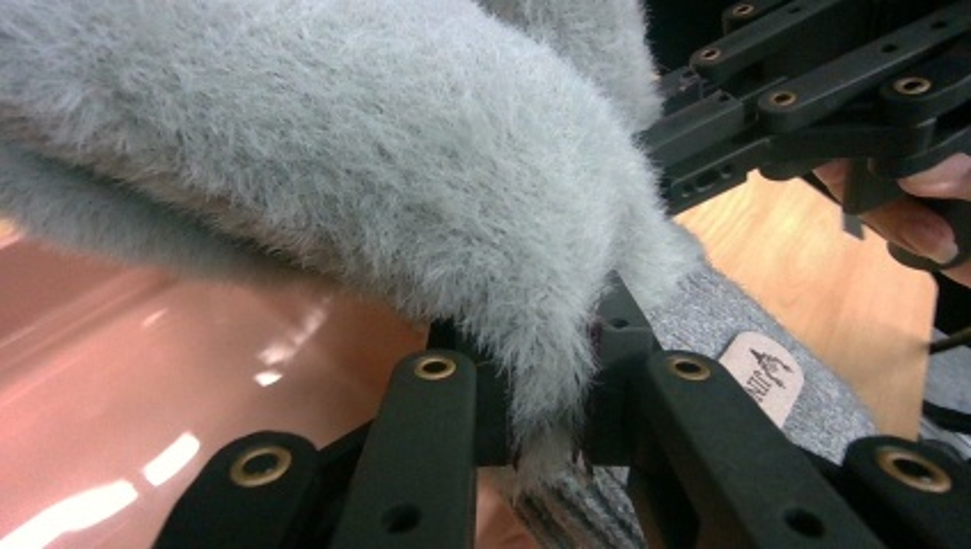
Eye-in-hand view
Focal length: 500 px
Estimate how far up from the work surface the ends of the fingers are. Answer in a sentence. The drop is 6.6 inches.
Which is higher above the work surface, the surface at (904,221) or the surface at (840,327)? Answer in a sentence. It's the surface at (904,221).
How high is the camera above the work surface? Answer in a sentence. The camera is at 10.2 inches.
